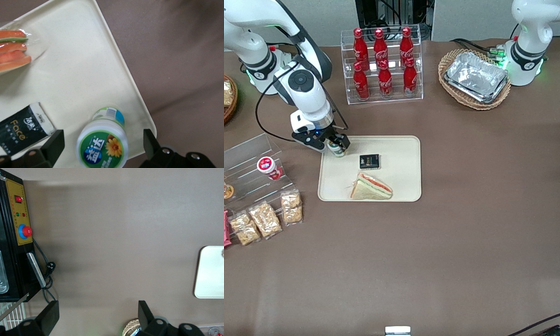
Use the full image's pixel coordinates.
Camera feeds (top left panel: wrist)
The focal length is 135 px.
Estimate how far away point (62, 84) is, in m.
0.214
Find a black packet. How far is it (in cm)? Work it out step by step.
Position in the image: (23, 127)
Edge pixels: (14, 114), (32, 145)
Size in the image = sqrt((32 - 14)^2 + (145 - 114)^2) = 36 px
True size: about 5.3 cm
Depth = focal length * true size / size in the image = 135 * 5.3 / 36 = 19.9 cm
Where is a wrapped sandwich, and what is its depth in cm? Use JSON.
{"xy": [14, 49], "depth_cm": 19.0}
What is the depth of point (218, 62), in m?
0.201
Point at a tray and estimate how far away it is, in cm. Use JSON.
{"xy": [76, 69], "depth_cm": 21.0}
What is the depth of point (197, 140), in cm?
21.3
